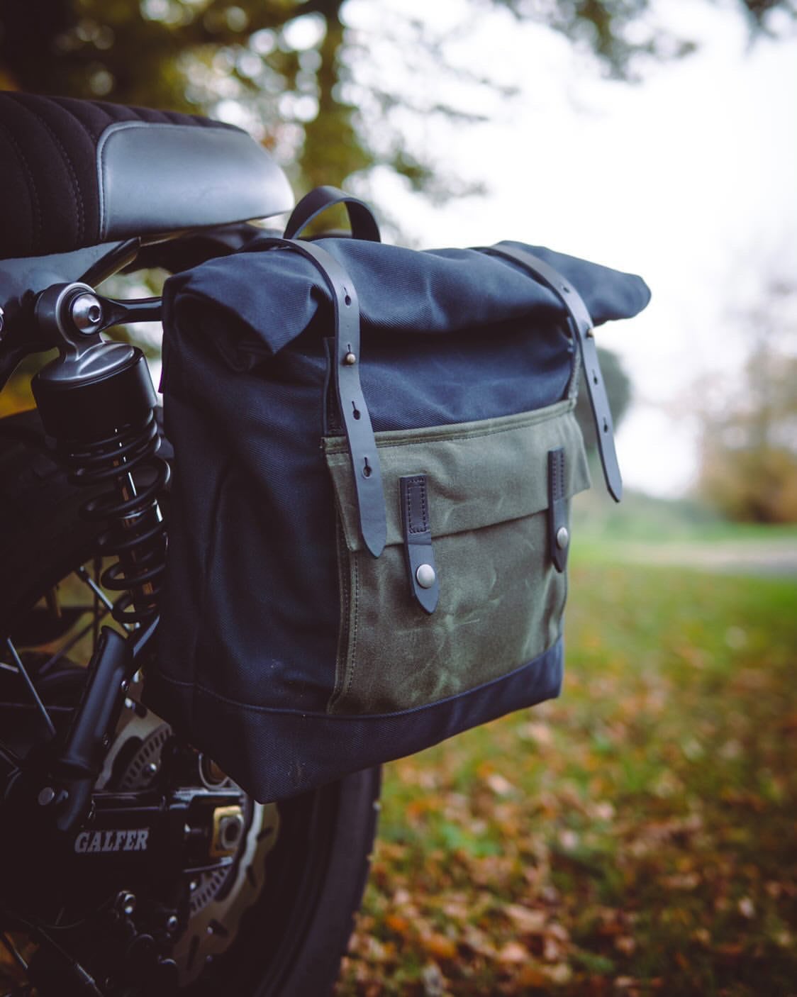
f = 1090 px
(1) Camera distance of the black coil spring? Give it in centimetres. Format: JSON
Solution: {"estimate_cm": 79.1}
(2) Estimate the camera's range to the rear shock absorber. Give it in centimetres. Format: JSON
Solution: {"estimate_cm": 76.8}
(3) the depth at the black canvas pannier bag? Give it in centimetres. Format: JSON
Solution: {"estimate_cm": 76.1}
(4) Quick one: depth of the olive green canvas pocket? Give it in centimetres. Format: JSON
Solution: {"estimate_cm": 83.5}
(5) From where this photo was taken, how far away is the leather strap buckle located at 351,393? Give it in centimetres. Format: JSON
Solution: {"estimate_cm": 75.9}
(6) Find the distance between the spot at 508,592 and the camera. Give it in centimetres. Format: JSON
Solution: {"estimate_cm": 87.1}
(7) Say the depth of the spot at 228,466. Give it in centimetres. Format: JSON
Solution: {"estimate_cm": 77.3}
